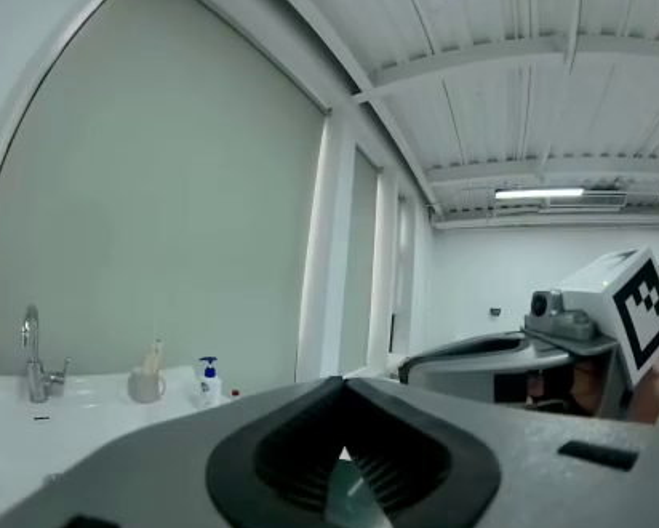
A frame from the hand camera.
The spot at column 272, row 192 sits 142.5cm from the camera.
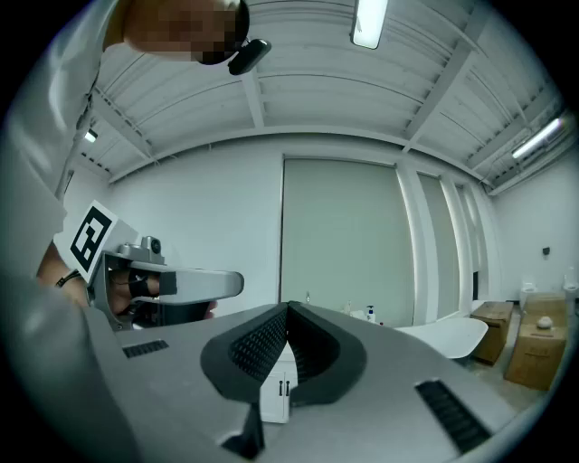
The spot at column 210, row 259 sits 118.9cm from the camera.
